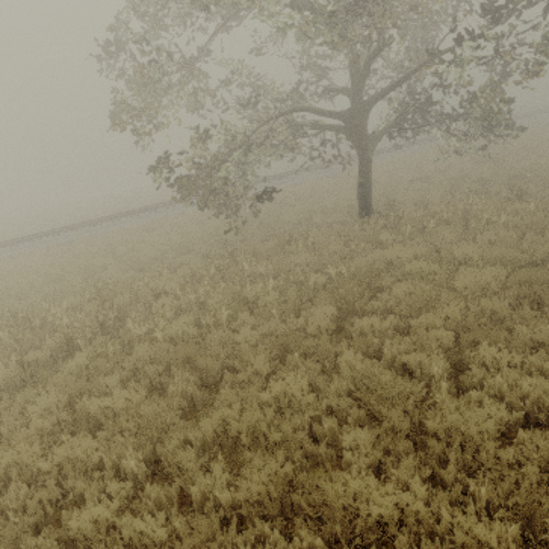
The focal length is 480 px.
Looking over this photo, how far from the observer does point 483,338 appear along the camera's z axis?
7.14 metres

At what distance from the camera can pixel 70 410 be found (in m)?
6.52

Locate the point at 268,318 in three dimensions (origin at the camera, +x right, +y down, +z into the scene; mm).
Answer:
(-191, 846, 9569)

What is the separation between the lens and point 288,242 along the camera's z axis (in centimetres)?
1360

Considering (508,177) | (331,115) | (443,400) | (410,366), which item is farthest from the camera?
(508,177)

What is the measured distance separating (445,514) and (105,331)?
7402mm

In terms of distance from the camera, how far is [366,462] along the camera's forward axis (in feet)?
17.4

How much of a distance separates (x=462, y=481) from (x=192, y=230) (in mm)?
16506

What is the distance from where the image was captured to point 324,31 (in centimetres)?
1132

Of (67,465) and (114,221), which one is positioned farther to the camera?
(114,221)

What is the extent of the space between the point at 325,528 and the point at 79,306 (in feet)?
31.7

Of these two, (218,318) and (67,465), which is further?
(218,318)

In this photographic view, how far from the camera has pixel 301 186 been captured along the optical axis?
85.6 feet

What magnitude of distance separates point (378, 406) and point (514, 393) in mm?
1459

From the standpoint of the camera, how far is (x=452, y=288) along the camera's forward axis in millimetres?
9561

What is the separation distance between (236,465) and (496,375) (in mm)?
3248

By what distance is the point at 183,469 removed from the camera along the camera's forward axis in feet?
18.6

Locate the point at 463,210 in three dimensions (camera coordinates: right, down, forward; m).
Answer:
(5.28, -1.86, 14.90)

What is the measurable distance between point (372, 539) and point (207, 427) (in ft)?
7.54

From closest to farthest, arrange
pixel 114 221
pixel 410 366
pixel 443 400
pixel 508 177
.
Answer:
1. pixel 443 400
2. pixel 410 366
3. pixel 508 177
4. pixel 114 221

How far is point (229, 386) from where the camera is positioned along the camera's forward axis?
24.2 feet

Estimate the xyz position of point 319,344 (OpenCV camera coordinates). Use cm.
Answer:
(65, 109, 790)

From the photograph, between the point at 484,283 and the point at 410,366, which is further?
the point at 484,283
